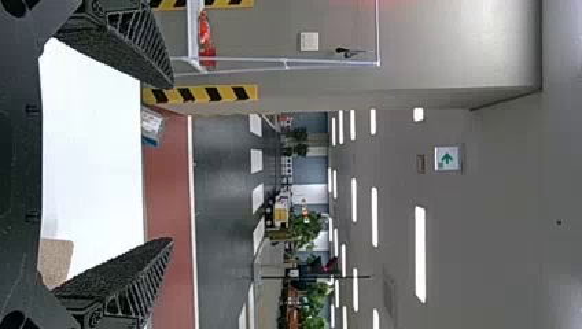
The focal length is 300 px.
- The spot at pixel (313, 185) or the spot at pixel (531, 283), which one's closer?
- the spot at pixel (531, 283)
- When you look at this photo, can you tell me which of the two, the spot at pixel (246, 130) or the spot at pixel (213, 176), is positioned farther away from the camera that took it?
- the spot at pixel (246, 130)
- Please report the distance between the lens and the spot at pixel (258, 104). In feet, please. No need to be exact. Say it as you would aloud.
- eight feet
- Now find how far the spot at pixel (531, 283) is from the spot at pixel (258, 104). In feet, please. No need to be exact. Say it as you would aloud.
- eight feet
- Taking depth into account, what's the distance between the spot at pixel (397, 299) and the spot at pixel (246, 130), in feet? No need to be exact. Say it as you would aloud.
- fourteen feet
